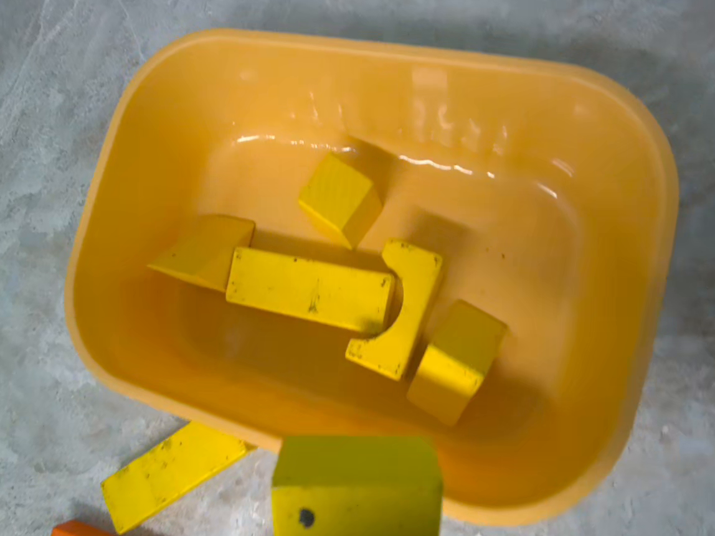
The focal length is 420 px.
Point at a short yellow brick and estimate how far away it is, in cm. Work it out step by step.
Pixel: (294, 286)
Edge pixels: (230, 277), (388, 305)
Size in pixels = √((388 - 230)² + (305 - 277)²) = 160 px
True size ≈ 8.7 cm
Distance from the camera = focal length · true size / size in pixels = 420 · 8.7 / 160 = 22.8 cm
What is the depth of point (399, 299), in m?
0.21
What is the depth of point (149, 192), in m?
0.23
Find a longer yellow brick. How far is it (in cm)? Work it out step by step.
Pixel: (195, 452)
Edge pixels: (156, 446), (187, 492)
Size in pixels = √((187 - 156)² + (492 - 446)²) = 55 px
True size ≈ 2.9 cm
Distance from the camera = focal length · true size / size in pixels = 420 · 2.9 / 55 = 22.1 cm
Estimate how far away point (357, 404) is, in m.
0.22
